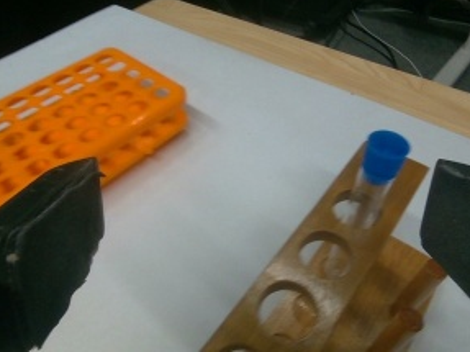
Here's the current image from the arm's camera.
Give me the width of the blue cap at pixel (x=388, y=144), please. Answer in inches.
0.6
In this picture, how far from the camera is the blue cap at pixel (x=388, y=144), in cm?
14.1
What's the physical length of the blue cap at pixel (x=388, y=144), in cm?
2.2
